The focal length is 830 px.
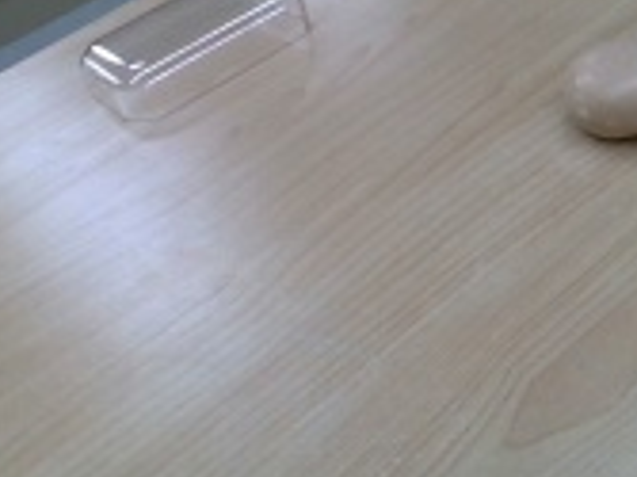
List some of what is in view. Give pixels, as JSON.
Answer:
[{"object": "clear plastic lid", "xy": [192, 43]}]

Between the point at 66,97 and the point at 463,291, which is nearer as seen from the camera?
the point at 463,291

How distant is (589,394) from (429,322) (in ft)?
0.192

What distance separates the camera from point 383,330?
0.304 meters

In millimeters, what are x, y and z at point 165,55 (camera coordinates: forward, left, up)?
(505, 96, 115)

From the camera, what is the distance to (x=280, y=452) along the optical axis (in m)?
0.275

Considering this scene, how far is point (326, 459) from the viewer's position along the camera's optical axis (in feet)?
0.881

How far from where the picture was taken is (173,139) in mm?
449

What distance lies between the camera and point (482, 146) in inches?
14.59

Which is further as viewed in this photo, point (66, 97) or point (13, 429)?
point (66, 97)

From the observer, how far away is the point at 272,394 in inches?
11.58

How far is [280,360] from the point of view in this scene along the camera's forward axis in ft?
0.998

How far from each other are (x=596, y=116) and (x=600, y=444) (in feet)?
0.483

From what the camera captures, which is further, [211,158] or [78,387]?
[211,158]

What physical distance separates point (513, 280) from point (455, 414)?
6.0cm

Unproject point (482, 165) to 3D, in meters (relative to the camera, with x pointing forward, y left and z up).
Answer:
(0.360, -0.067, 0.031)

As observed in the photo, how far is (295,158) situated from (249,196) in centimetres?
3.2

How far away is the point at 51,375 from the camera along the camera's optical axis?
32.8cm
